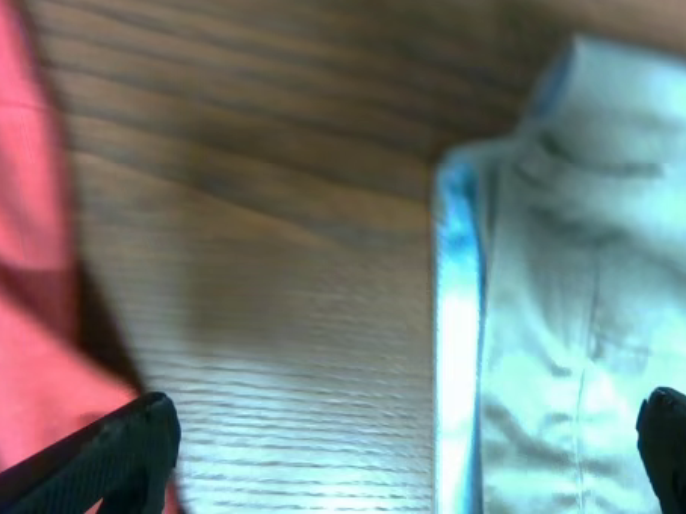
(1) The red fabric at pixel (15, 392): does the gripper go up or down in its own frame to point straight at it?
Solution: Down.
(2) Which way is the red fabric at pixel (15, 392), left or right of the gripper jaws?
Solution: Left.
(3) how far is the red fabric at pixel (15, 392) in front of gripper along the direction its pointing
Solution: 0.032 m.
